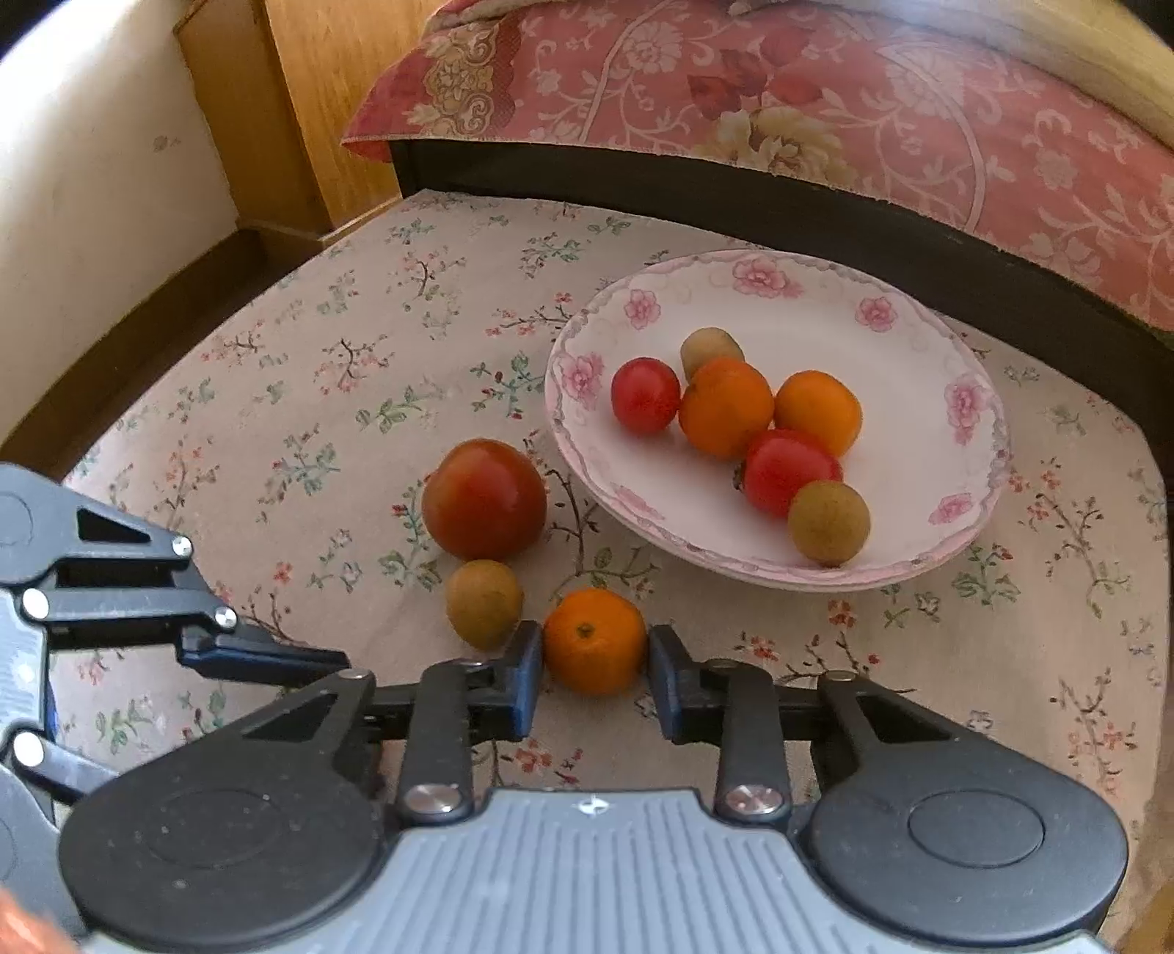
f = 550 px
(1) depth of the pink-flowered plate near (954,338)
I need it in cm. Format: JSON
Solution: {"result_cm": 19.6}
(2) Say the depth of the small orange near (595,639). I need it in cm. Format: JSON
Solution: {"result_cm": 13.7}
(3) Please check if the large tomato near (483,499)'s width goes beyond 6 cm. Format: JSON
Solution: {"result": false}
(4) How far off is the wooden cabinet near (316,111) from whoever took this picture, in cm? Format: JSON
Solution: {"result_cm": 56.4}
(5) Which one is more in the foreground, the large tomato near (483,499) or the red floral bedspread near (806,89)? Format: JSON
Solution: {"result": "large tomato"}
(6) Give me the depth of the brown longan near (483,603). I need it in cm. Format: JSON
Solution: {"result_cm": 16.7}
